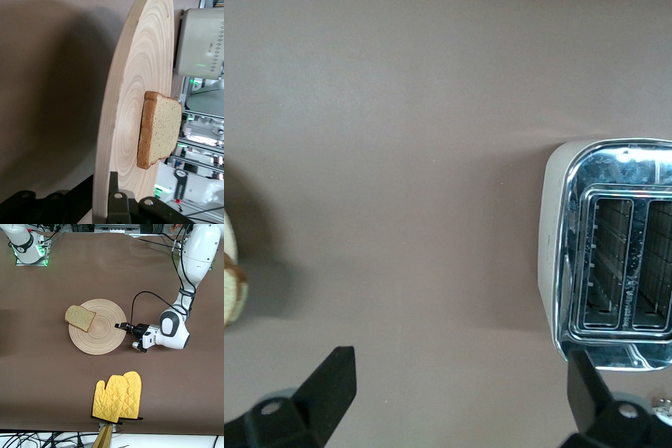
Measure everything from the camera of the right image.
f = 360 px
[request] Am I to the right of the toaster at <636, 253>, meaning I should slide left?
A) No
B) Yes
[reply] A
[request] How far in front of the end effector tip, along its axis, is the toaster at <636, 253>?
A) 14.1 centimeters
B) 20.0 centimeters
C) 10.0 centimeters
[reply] B
